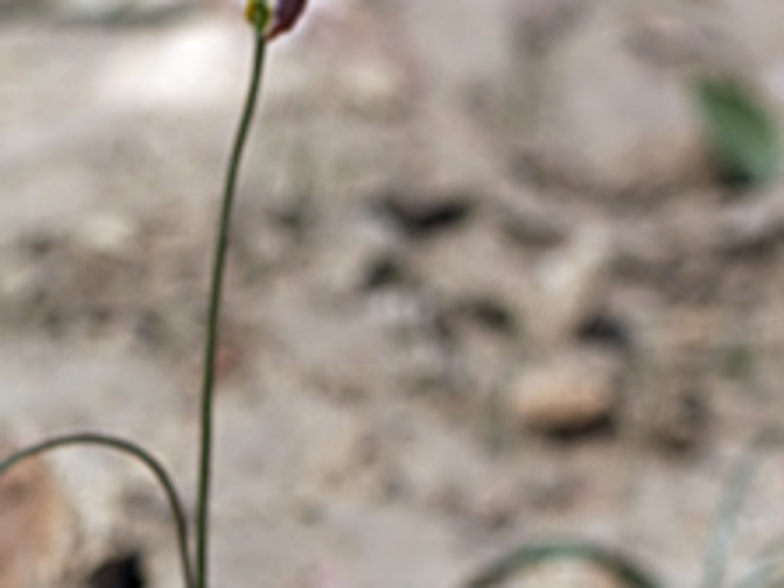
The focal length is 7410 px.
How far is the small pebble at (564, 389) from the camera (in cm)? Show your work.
Opposite edges: (509, 395), (618, 395)
True span ~ 2.1 cm
Span in the image = 618 - 509 = 109 px
Distance = focal length * true span / span in the image = 7410 * 2.1 / 109 = 142.8 cm
